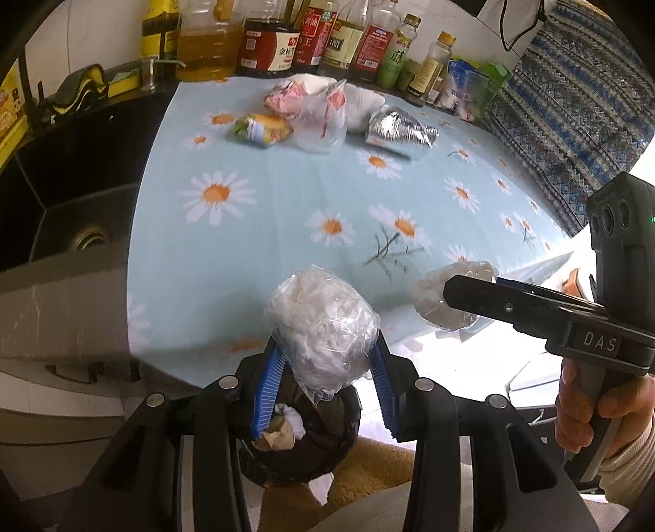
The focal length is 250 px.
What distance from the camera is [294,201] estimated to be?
8.30 inches

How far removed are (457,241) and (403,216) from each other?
70 millimetres

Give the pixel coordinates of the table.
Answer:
[286,212]

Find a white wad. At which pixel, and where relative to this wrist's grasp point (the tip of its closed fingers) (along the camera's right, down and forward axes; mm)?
[323,323], offset (-2, -16, -36)

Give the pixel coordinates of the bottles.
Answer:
(311,36)

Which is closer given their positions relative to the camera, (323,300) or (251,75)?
(323,300)

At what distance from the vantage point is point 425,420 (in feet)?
0.200

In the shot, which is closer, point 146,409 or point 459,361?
point 146,409

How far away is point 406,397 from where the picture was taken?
7.3 cm

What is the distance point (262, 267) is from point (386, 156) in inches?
8.65

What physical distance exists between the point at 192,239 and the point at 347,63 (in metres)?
0.444

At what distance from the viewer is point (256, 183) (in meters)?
0.209

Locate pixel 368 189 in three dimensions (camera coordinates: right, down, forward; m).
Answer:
(0.040, -0.085, 0.246)

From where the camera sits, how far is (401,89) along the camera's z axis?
0.460 metres

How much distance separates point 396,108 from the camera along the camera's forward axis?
0.849 ft

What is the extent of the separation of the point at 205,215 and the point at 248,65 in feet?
1.103

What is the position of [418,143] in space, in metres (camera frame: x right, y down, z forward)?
(0.107, -0.156, 0.261)

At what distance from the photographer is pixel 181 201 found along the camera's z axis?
0.587 ft

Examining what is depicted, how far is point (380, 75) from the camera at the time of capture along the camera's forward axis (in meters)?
0.429
